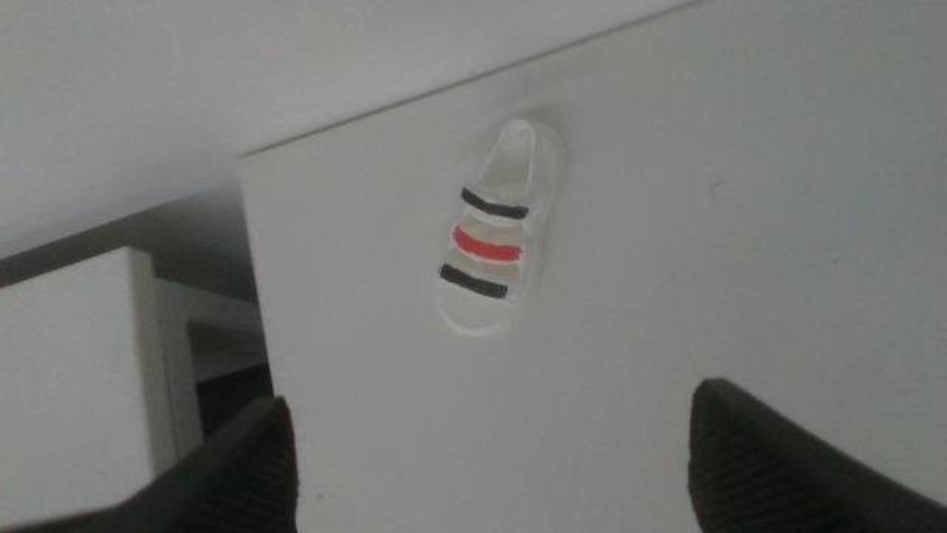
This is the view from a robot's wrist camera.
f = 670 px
Does the hand's line of travel pass the shoe at <491, 245> at a distance of 26 mm or less? (yes/no)
No

find the forward offset of the shoe at <491, 245> from the fingertips along the tool axis
Answer in a sentence.
The shoe at <491, 245> is 243 mm ahead.

